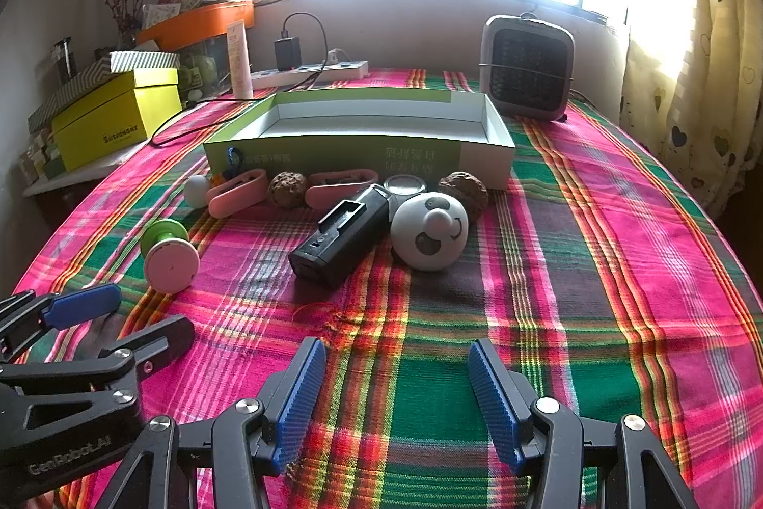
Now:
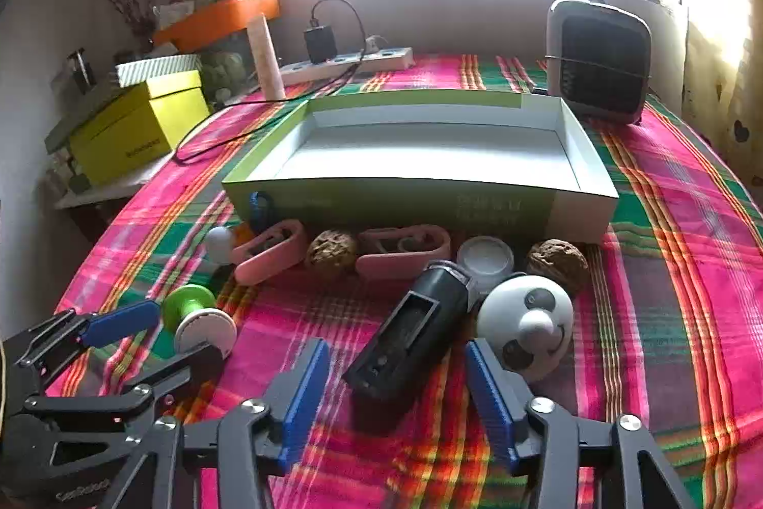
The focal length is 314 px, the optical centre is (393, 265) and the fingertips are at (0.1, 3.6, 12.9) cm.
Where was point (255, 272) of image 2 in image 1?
[225, 204]
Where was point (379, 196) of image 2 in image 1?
[327, 149]
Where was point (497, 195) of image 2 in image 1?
[416, 147]
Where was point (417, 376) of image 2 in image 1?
[347, 258]
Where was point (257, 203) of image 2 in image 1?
[231, 157]
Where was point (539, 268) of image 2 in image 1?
[444, 191]
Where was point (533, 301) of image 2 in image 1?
[432, 204]
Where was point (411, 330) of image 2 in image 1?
[343, 221]
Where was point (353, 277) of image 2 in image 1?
[303, 208]
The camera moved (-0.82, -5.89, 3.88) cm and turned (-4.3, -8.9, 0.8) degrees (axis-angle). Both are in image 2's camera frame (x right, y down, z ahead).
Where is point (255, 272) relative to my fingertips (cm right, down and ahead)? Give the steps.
Match in image 1: (225, 204)
Lens distortion: too large to triangulate
Estimated depth ≈ 16.4 cm
Right of the camera ≈ -7.7 cm
Down from the camera ≈ 0.4 cm
From the fingertips = (right, down, depth) - fingertips = (-7.7, 0.4, 16.4) - (0.1, 3.6, 12.9) = (-7.8, -3.2, 3.5) cm
Between the fingers? no
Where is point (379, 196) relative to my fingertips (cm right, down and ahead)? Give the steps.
Match in image 1: (327, 149)
Lens distortion: too large to triangulate
Estimated depth ≈ 16.5 cm
Right of the camera = (x - centre x) * depth / focal length = (379 - 393) * 16.5 / 314 = -0.7 cm
Down from the camera = (y - centre y) * depth / focal length = (196 - 265) * 16.5 / 314 = -3.6 cm
From the fingertips = (right, down, depth) - fingertips = (-0.7, -3.6, 16.5) - (0.1, 3.6, 12.9) = (-0.8, -7.2, 3.6) cm
Between the fingers? no
